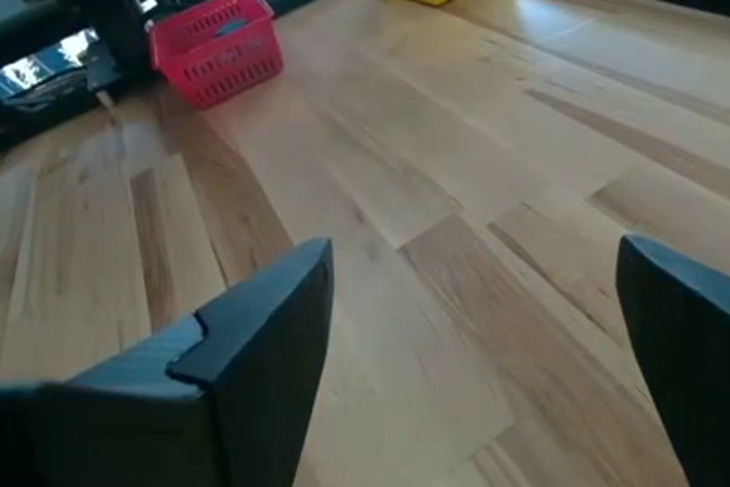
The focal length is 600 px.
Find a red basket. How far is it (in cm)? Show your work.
Pixel: (214, 61)
Opposite edges: (162, 74), (270, 25)
Size in the image = √((270 − 162)² + (74 − 25)²) = 119 px
Physical size ≈ 10.2 cm
Depth = focal length × physical size / size in the image = 600 × 10.2 / 119 = 51.4 cm
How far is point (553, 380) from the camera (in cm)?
22.8
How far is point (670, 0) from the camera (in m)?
0.444
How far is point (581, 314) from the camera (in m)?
0.248
